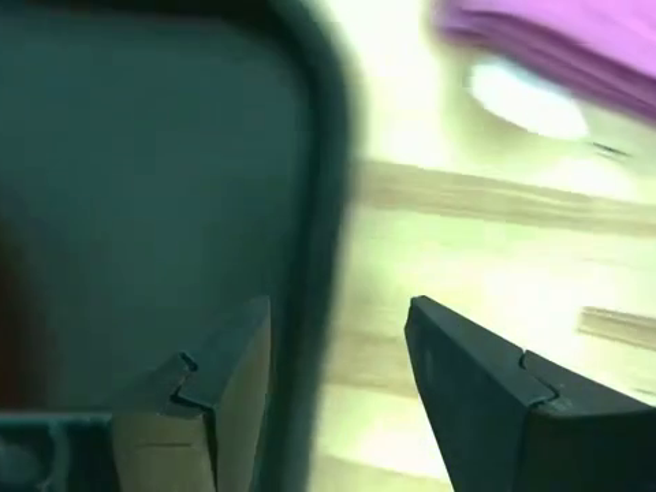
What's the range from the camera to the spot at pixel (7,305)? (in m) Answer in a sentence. The spot at pixel (7,305) sits about 0.200 m away.
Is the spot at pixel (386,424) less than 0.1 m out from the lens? no
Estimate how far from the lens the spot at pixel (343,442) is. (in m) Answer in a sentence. The camera is 0.196 m from the spot at pixel (343,442).
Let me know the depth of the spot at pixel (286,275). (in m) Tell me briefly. 0.187 m from the camera.
